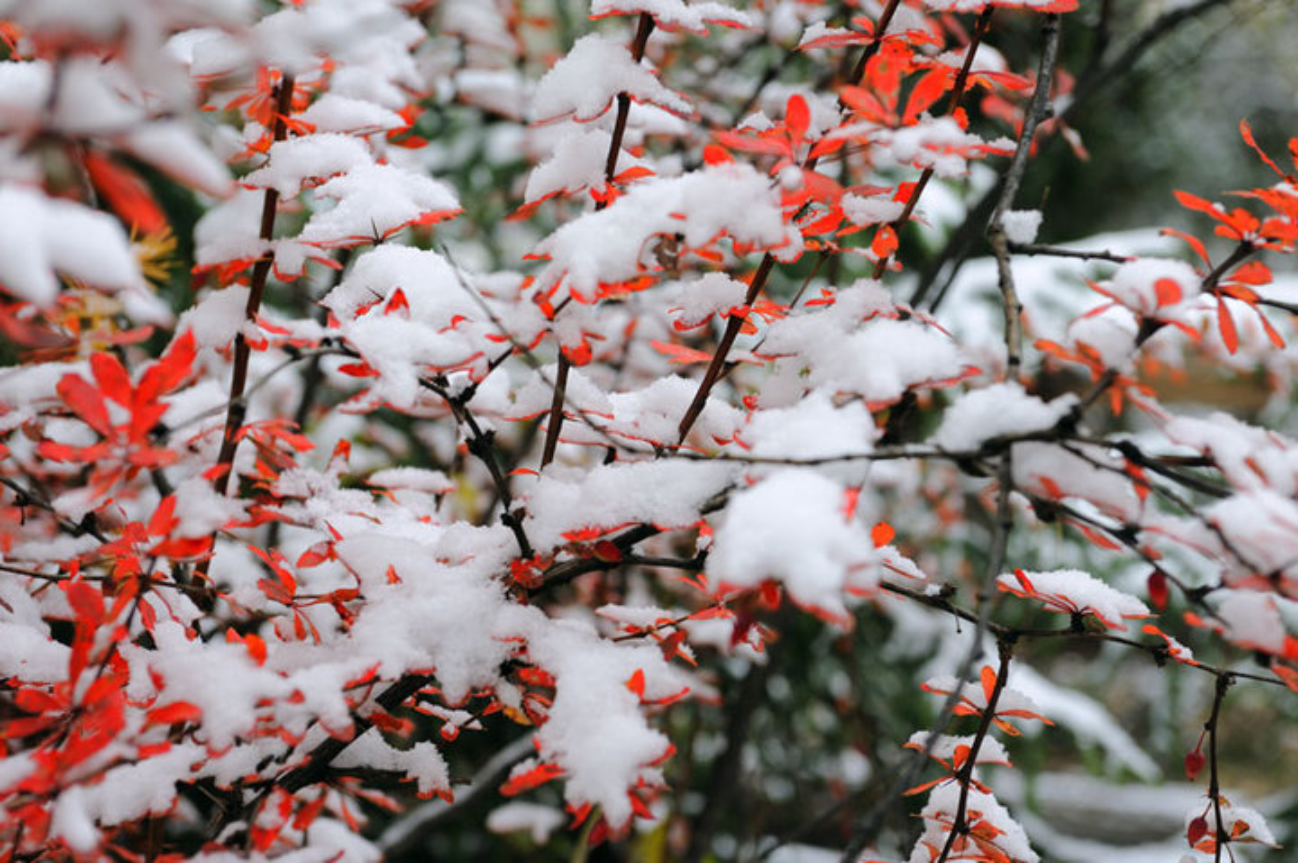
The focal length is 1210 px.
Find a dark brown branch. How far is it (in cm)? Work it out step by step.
Pixel: (603, 204)
Endpoints: (541, 467), (646, 13)
Size in the image = sqrt((646 - 541)^2 + (467 - 13)^2) = 466 px
True size ≈ 18.7 cm
Depth = focal length * true size / size in the image = 1210 * 18.7 / 466 = 48.6 cm
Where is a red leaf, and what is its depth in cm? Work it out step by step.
Pixel: (125, 193)
Endpoints: (87, 154), (161, 229)
Size in the image = sqrt((161 - 87)^2 + (229 - 154)^2) = 105 px
True size ≈ 2.7 cm
Depth = focal length * true size / size in the image = 1210 * 2.7 / 105 = 31.1 cm
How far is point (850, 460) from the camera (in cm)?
38.2
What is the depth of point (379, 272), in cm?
49.1
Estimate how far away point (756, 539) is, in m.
0.348
